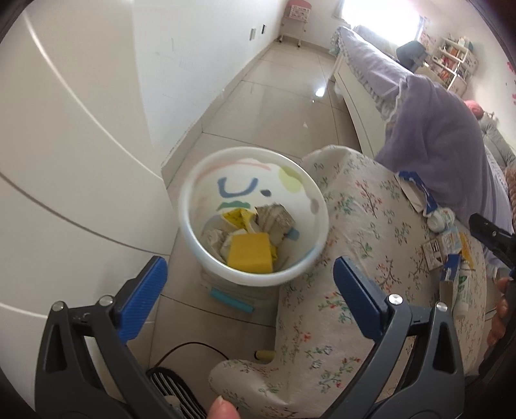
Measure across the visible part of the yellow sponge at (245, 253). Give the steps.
Actual size ≈ 5.8 cm
Edges: (229, 253), (271, 253)
Apparent size = 271 - 229 = 42 px
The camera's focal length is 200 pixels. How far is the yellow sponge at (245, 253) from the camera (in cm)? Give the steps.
Distance = focal length · actual size / apparent size = 200 · 5.8 / 42 = 27.6 cm
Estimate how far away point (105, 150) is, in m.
0.163
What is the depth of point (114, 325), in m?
0.052
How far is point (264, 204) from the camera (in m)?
0.369
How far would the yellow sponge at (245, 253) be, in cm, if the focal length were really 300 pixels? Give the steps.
Distance = focal length · actual size / apparent size = 300 · 5.8 / 42 = 41.4 cm
